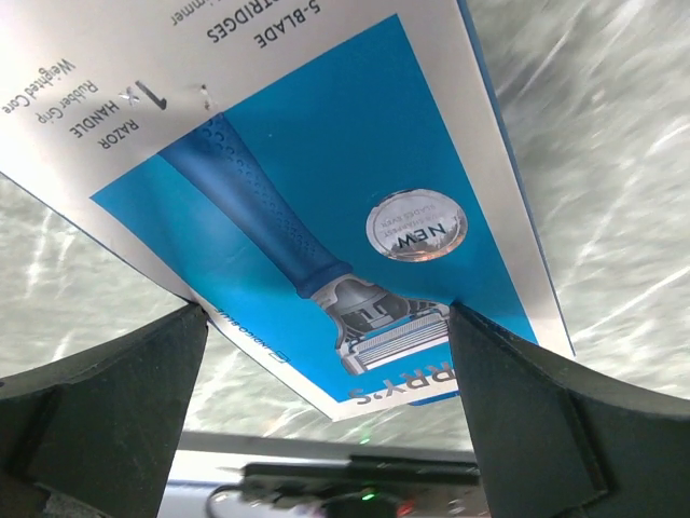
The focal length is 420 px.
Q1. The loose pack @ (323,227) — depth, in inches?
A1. 4.6 in

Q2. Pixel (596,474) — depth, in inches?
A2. 2.5 in

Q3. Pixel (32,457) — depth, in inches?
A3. 2.6 in

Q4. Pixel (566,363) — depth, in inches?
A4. 3.6 in

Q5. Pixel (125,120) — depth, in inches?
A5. 3.7 in

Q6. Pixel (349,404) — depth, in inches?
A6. 7.4 in

